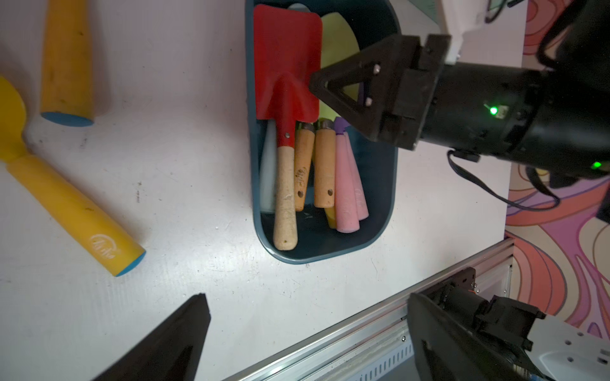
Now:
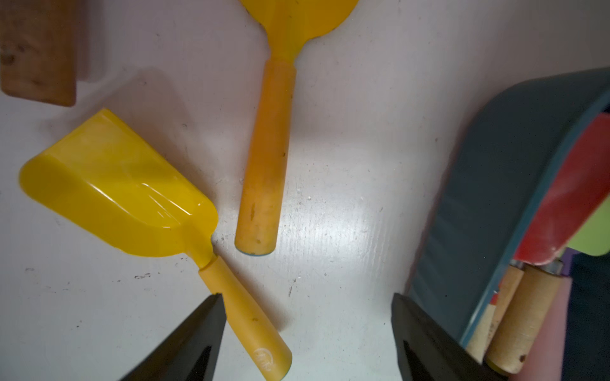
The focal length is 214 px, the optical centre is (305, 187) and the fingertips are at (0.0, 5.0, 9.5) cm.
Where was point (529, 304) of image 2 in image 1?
[321, 152]
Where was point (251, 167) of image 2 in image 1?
[47, 41]
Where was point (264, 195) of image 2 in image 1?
[62, 62]
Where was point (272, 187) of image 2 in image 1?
[71, 56]
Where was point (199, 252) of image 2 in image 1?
[5, 147]
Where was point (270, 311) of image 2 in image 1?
[119, 220]
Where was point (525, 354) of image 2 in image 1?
[330, 189]
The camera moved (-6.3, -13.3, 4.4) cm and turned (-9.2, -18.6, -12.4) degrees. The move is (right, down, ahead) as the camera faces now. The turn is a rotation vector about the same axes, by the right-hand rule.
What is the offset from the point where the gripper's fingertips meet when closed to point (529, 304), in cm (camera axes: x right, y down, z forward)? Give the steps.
In image 1: (321, 152)
Lens distortion: small
Without the rotation = (321, 152) rotated by (9.2, 18.6, 12.4) degrees = (410, 124)
Shift in y = 124 − 304 = -180 px
Pixels from centre = 124 − 187 = -63 px
Depth = (focal length × move down − pixels from centre × move ahead) ÷ shift = (214 × (-13.3) − (-63) × 4.4) ÷ (-180) = (-2846.2 − (-277.2)) ÷ (-180) = -2569 ÷ (-180) = 14.3 cm
Right of the camera ≈ 15.0 cm
Down from the camera ≈ 7.4 cm
Offset = (right, down, depth) − fingertips = (15.0, 7.4, 14.3) − (0.0, 5.0, 9.5) = (15.0, 2.4, 4.8) cm
Between the fingers? no
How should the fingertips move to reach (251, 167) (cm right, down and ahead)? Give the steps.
In image 1: (47, 41)
Lens distortion: small
Without the rotation = (47, 41) rotated by (9.2, 18.6, 12.4) degrees = (184, -8)
Shift in y = -8 − 167 = -175 px
Pixels from centre = -8 − 187 = -195 px
Depth = (focal length × move down − pixels from centre × move ahead) ÷ shift = (214 × (-13.3) − (-195) × 4.4) ÷ (-175) = (-2846.2 − (-858)) ÷ (-175) = -1988.2 ÷ (-175) = 11.4 cm
Right of the camera = (x − centre x) × depth ÷ focal length = (251 − 305) × 11.4 ÷ 214 = -2.9 cm
Down from the camera = (y − centre y) × depth ÷ focal length = (167 − 187) × 11.4 ÷ 214 = -1.1 cm
Offset = (right, down, depth) − fingertips = (-2.9, -1.1, 11.4) − (0.0, 5.0, 9.5) = (-2.9, -6.1, 1.9) cm
Between the fingers? no
